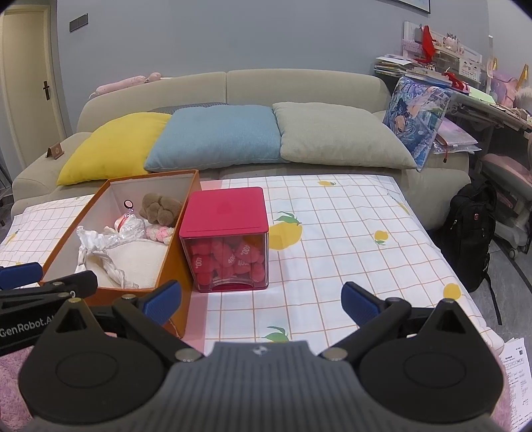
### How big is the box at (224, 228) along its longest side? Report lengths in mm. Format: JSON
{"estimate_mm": 162}

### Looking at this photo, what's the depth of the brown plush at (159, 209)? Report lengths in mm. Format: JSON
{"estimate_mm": 397}

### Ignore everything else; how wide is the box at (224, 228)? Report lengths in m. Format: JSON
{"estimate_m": 0.114}

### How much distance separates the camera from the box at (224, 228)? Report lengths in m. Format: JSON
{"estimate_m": 0.320}

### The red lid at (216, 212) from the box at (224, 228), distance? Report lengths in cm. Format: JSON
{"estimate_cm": 4.1}

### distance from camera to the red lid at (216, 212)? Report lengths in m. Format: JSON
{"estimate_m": 0.350}

